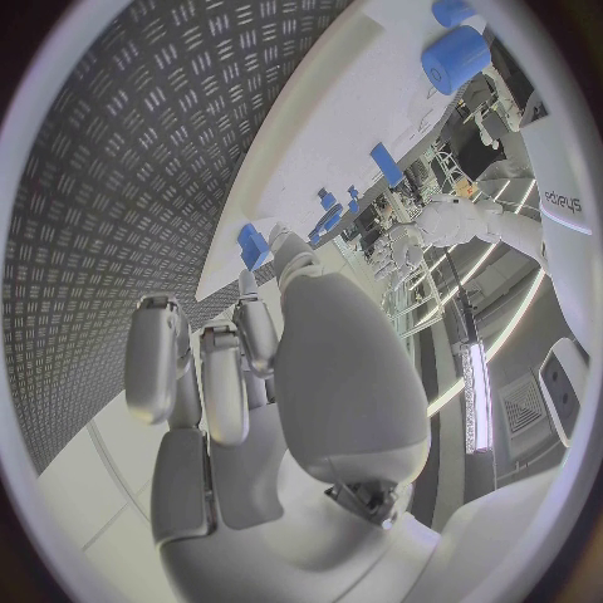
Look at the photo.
Prompt: how far is it the blue peg at [251, 240] to point [283, 126]
Answer in centimeters. Roughly is fine. Leave out the unit.
Response: 8

Prompt: Let me know the depth of the blue peg at [251, 240]. Answer in centimeters. Roughly is fine. Leave out the unit.
Response: 13

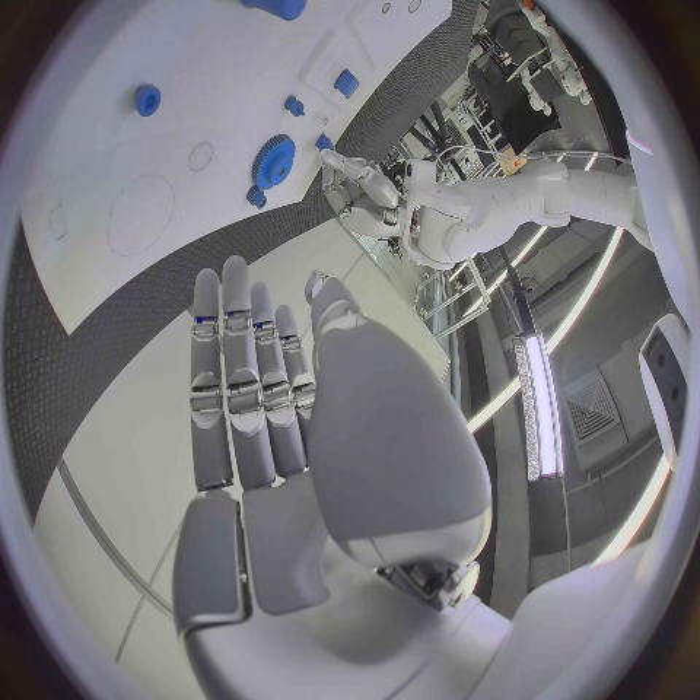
Prompt: how far is it point [503, 363] to the gear at [271, 155]
Answer in centimeters. Roughly is fine. Leave out the unit.
Response: 281

Prompt: Let me know the depth of point [442, 152]. Answer in centimeters. Roughly is fine. Leave out the unit.
Response: 52

